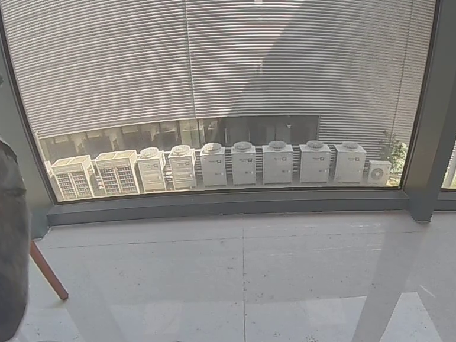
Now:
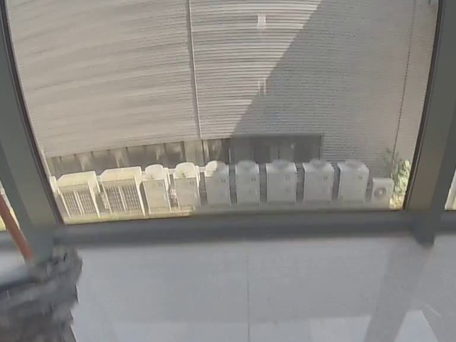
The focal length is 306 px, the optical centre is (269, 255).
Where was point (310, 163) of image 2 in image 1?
[306, 144]
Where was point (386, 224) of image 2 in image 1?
[383, 203]
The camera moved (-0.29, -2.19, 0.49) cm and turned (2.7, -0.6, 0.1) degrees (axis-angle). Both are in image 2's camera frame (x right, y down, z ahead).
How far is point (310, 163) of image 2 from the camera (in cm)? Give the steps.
Match in image 1: (306, 144)
Lens distortion: small
Corrected for the turn = (306, 144) rotated by (-2.7, 0.6, -0.1) degrees = (308, 160)
Parallax in y = 160 − 163 = -3 px, too small to triangulate
Estimated depth ≈ 108.8 cm
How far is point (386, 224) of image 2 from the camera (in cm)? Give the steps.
Match in image 1: (383, 203)
Lens distortion: too large to triangulate
Estimated depth ≈ 113.0 cm
